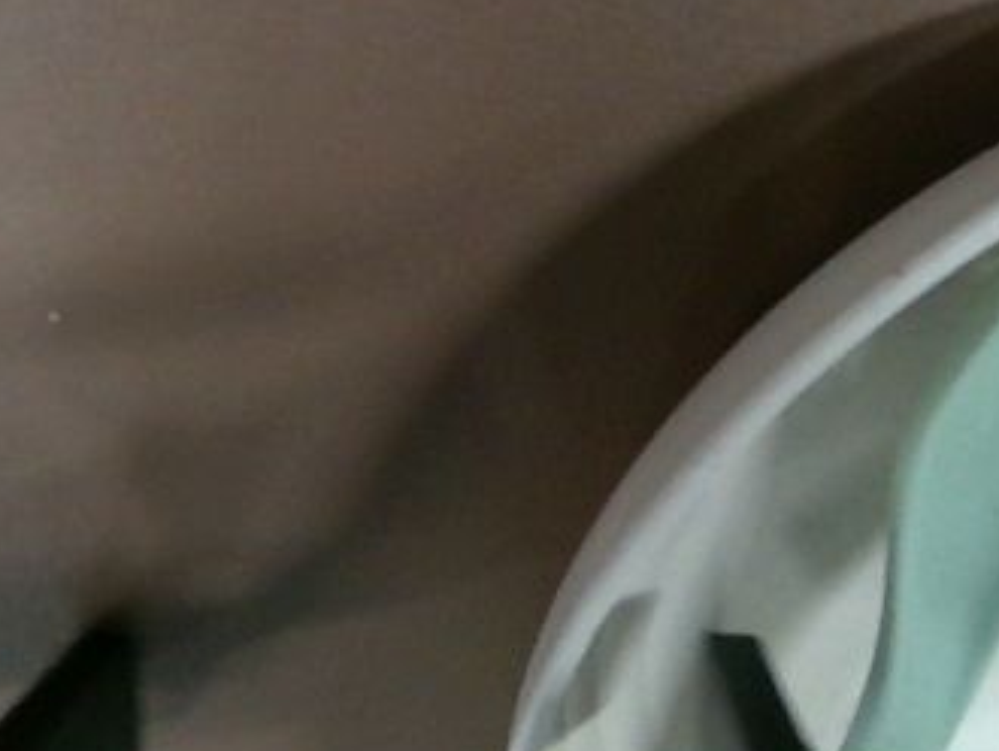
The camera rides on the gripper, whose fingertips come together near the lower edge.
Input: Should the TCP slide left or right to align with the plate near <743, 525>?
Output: I'm going with right.
